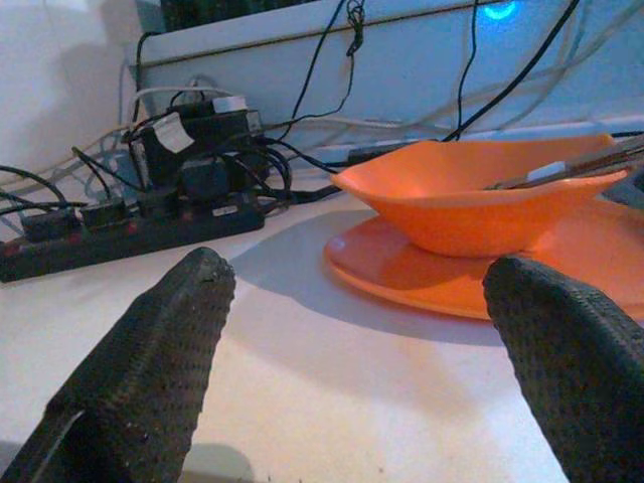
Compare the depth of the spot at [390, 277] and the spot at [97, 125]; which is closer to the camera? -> spot at [390, 277]
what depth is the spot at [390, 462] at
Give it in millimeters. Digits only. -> 144
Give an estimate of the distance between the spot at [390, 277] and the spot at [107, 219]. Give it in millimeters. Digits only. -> 294
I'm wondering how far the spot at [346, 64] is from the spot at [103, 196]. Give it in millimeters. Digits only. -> 408
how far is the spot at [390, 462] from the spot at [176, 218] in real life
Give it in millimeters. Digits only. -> 323
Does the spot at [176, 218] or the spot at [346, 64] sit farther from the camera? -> spot at [346, 64]
